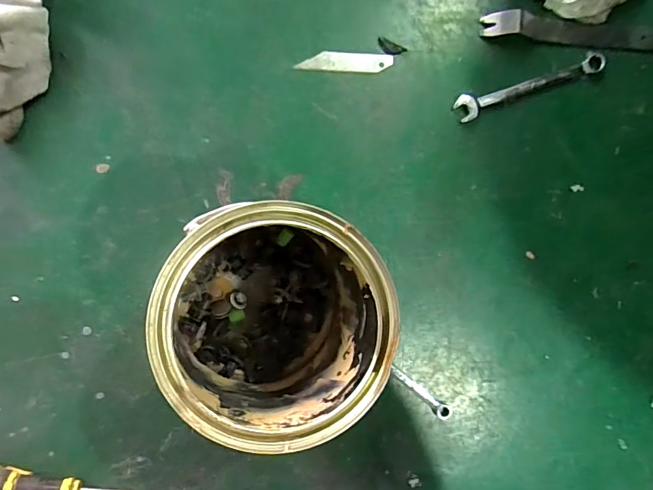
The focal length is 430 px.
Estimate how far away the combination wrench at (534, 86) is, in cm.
42.9
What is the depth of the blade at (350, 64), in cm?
40.9
